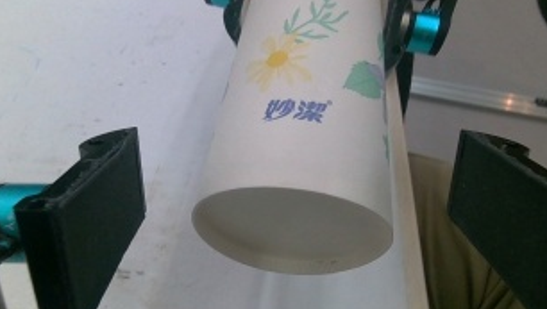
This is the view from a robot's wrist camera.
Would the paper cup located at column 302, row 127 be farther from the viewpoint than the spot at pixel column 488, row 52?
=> Nope.
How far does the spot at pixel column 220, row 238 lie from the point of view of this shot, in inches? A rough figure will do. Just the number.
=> 5
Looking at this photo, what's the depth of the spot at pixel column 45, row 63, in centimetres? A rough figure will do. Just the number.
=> 33
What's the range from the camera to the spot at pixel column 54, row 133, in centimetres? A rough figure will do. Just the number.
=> 28
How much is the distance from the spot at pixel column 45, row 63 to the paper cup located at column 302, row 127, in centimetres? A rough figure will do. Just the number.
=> 31
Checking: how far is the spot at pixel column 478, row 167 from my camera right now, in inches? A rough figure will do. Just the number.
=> 4
